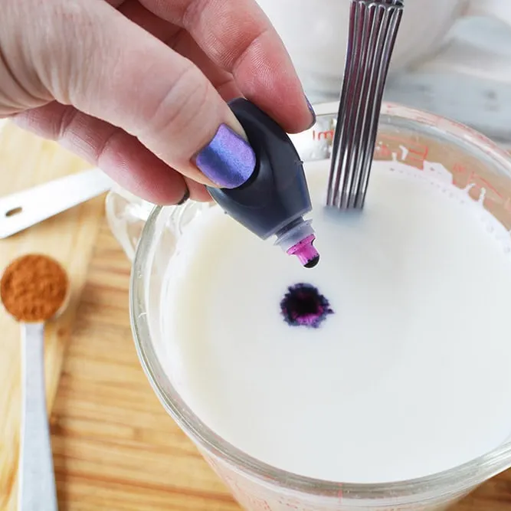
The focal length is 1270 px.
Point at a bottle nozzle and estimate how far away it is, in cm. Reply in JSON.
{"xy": [299, 242], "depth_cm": 31.4}
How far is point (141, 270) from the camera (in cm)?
32.5
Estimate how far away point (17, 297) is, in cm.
37.7
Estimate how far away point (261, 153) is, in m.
0.295
